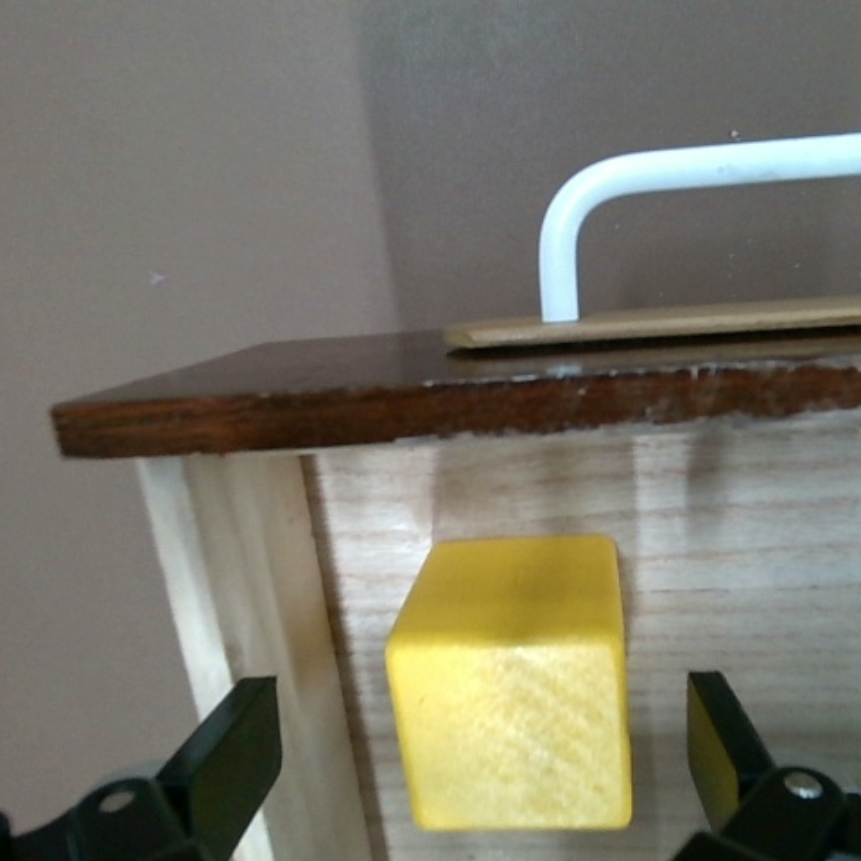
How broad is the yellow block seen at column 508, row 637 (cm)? About 5.0 cm, judging by the image.
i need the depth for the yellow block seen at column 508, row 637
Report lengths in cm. The yellow block seen at column 508, row 637 sits about 14.4 cm away.
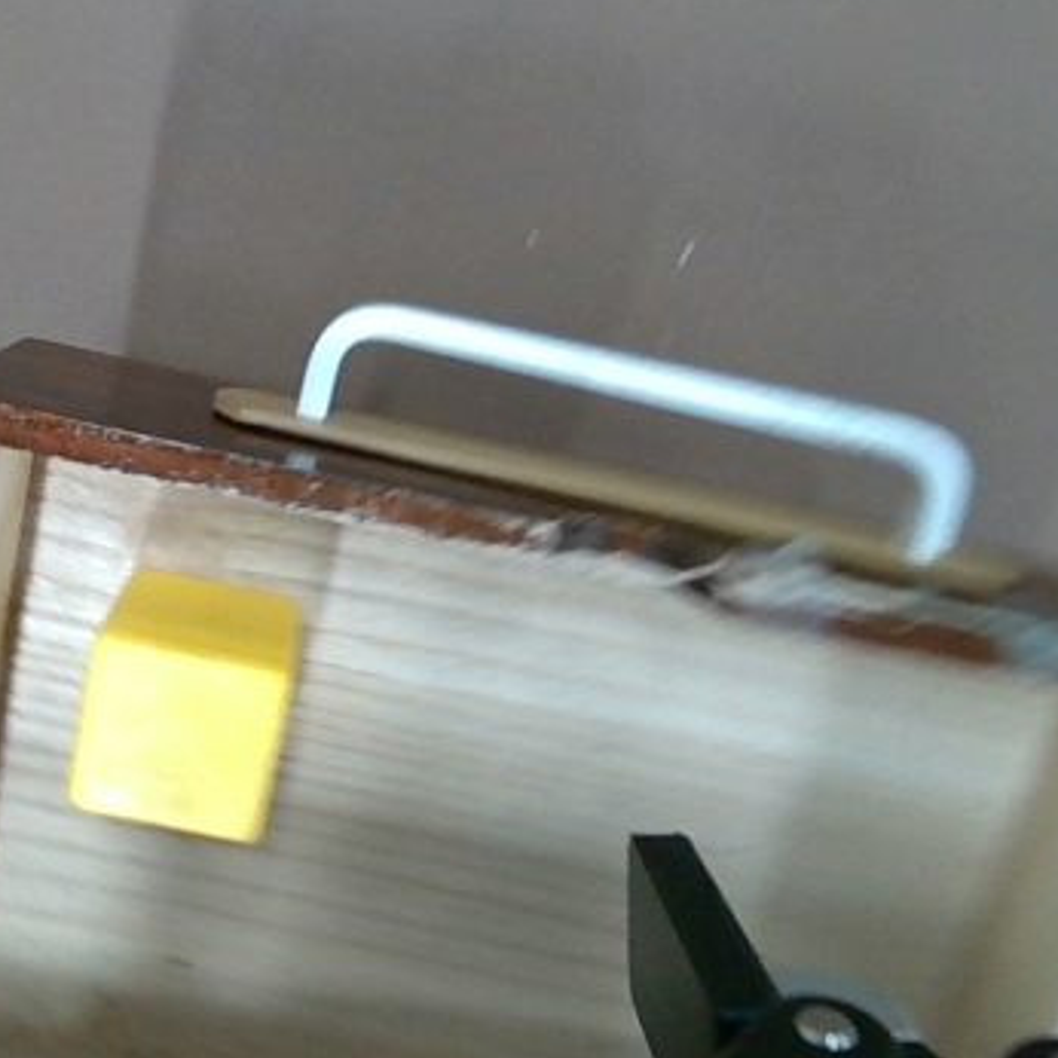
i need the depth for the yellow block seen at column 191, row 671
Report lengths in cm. The yellow block seen at column 191, row 671 sits about 28.3 cm away.
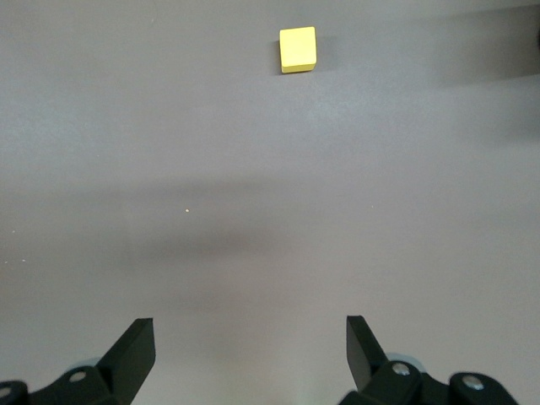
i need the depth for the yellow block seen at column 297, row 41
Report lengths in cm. The yellow block seen at column 297, row 41 sits about 45.5 cm away.
